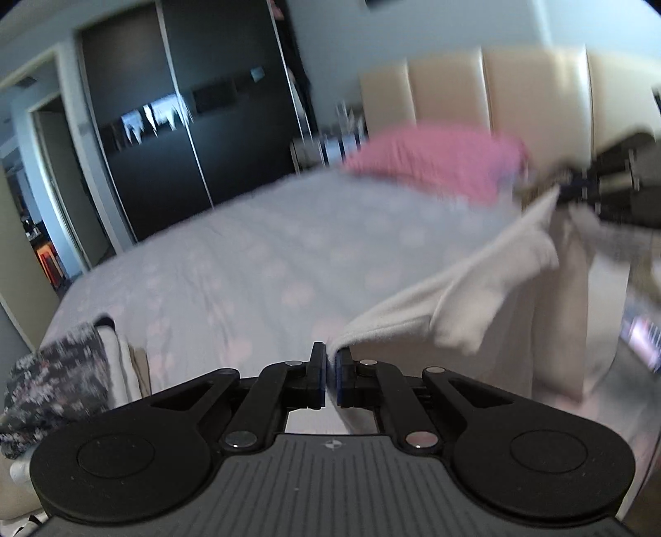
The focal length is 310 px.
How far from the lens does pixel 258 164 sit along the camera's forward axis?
2391 millimetres

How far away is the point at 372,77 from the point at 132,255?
162.2cm

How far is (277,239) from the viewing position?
945 millimetres

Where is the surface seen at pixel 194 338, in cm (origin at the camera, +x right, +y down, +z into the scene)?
(-29.3, 13.2, 59.7)

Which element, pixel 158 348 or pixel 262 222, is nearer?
pixel 158 348

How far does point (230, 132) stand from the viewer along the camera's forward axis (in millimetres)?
2187

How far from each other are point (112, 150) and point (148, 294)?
5.828 feet

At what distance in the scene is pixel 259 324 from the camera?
598 millimetres

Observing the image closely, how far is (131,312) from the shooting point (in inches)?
29.80

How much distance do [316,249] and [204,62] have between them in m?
2.125

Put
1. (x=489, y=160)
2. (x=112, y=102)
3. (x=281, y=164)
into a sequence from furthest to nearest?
(x=281, y=164), (x=112, y=102), (x=489, y=160)

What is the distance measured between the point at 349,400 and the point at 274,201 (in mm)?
1304

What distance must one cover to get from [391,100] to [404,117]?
13.3cm

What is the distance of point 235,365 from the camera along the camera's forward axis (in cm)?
50.7

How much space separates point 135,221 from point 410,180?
209.2 centimetres

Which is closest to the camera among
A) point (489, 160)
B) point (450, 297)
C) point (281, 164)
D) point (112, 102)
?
point (450, 297)

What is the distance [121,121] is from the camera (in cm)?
170.9

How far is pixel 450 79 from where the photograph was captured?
112.8 centimetres

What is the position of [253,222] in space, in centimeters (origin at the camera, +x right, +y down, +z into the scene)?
(-30.8, -20.7, 114.5)

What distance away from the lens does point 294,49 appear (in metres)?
2.142

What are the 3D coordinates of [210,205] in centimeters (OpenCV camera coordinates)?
(-100.2, -57.5, 233.5)

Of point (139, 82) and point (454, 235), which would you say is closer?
point (454, 235)

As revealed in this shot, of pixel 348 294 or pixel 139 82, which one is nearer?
pixel 348 294
